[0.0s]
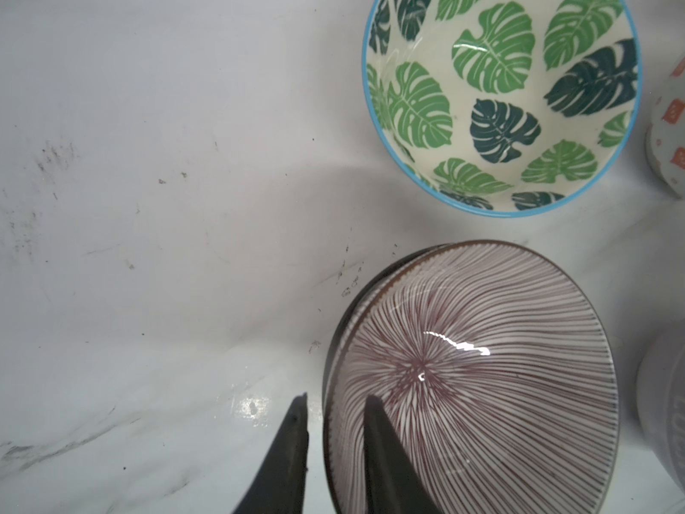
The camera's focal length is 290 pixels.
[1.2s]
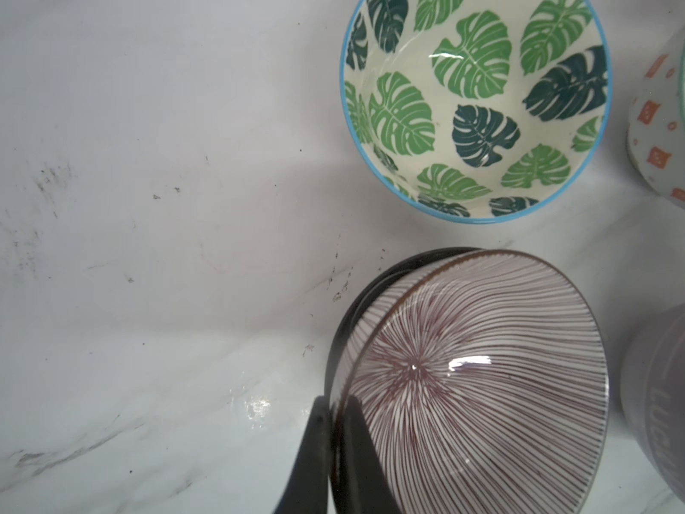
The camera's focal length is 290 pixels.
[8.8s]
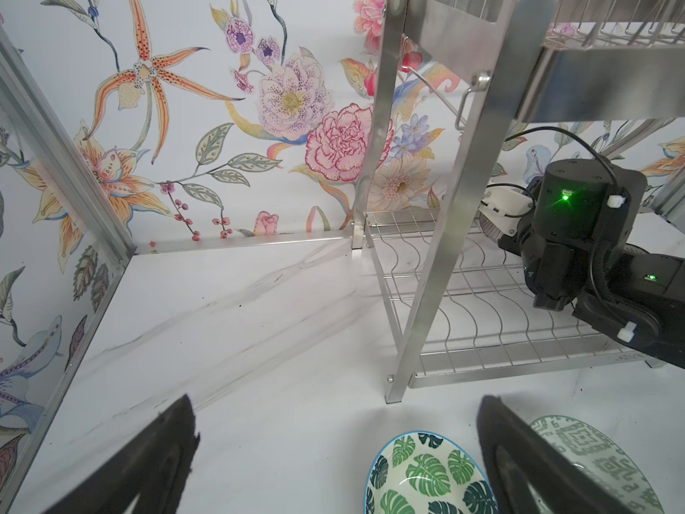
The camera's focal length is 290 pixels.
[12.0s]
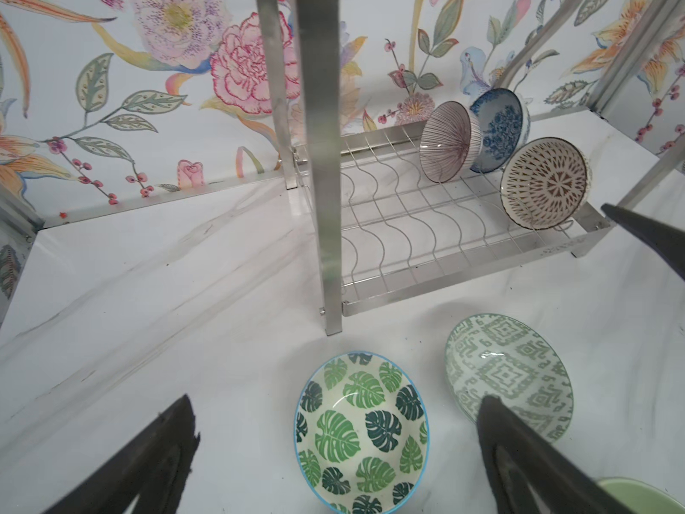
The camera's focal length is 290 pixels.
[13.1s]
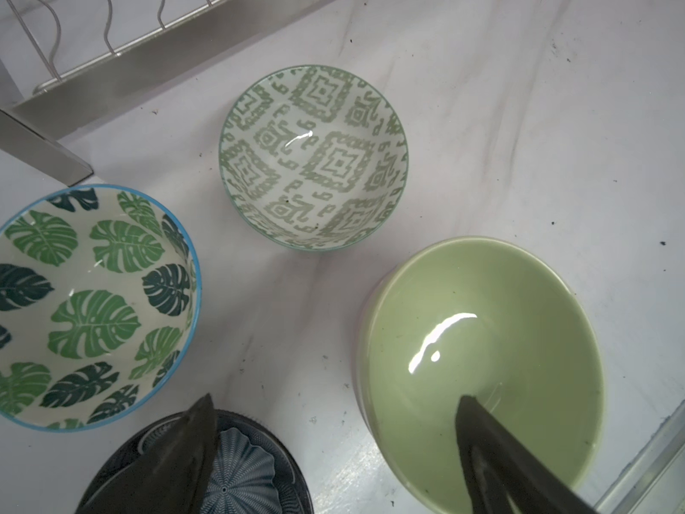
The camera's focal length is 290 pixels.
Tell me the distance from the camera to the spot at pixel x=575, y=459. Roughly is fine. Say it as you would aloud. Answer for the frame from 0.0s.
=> twelve centimetres
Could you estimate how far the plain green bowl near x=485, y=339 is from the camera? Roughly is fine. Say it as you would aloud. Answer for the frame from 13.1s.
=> eighteen centimetres
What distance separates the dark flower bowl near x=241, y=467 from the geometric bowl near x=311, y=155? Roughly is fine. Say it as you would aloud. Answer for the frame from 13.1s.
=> twenty-one centimetres
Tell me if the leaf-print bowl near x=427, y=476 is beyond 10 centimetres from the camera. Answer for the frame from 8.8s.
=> yes
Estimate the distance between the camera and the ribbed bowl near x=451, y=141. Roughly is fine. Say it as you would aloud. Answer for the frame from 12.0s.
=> forty-six centimetres
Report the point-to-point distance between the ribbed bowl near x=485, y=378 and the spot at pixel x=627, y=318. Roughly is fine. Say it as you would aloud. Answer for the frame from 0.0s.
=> eleven centimetres
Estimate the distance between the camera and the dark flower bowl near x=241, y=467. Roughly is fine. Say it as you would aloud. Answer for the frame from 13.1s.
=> eighteen centimetres
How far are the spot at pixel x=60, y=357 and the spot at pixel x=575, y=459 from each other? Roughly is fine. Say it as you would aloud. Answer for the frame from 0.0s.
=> twenty-six centimetres
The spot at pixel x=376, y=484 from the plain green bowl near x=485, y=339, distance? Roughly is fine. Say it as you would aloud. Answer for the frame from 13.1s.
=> twelve centimetres
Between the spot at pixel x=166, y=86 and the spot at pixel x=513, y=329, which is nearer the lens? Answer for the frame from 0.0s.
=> the spot at pixel x=513, y=329
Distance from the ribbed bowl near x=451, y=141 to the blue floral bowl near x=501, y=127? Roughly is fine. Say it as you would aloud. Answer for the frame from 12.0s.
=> ten centimetres
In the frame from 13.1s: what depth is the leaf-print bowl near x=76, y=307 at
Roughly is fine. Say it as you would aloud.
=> nineteen centimetres
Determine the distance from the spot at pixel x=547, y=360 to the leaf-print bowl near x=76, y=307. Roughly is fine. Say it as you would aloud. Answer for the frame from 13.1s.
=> twenty-nine centimetres
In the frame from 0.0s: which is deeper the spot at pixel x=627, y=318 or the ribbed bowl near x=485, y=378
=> the spot at pixel x=627, y=318
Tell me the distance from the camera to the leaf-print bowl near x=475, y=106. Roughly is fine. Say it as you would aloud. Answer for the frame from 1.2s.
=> seventeen centimetres
